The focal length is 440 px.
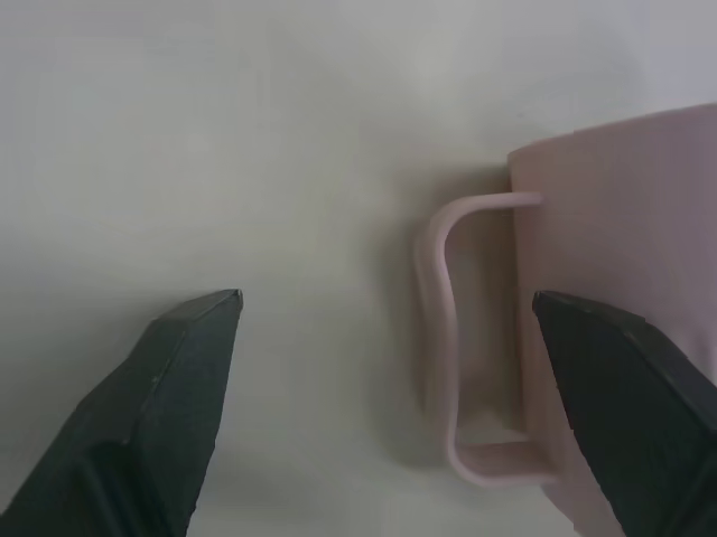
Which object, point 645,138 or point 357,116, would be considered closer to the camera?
point 645,138

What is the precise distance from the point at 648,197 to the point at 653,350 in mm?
33

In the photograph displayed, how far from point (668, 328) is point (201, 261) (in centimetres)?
9.5

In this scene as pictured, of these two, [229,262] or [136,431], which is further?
[229,262]

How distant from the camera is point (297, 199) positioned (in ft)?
0.36

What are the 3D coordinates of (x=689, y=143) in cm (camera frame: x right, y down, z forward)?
(6.0, -2.3, 7.9)

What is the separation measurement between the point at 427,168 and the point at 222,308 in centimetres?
6.6

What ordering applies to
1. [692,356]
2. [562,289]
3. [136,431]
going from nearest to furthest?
[136,431] → [692,356] → [562,289]

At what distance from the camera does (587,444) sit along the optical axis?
8.0 centimetres

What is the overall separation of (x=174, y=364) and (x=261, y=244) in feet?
0.15

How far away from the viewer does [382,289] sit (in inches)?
4.60

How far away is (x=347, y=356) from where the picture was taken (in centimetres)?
11.5

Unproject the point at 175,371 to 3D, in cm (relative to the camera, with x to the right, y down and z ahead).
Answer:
(-2.7, 1.5, 6.6)

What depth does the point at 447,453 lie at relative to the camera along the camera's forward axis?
101 millimetres

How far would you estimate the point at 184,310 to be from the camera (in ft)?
0.27

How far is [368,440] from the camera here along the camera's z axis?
0.12 m

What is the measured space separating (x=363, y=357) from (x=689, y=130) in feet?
0.28

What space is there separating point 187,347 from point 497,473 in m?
0.07

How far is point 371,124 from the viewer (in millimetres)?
114

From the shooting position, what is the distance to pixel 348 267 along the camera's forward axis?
11.4cm

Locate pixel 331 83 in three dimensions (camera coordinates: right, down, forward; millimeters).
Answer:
(-7, -47, 110)

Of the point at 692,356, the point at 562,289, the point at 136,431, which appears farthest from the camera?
the point at 562,289

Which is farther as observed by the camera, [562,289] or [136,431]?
[562,289]
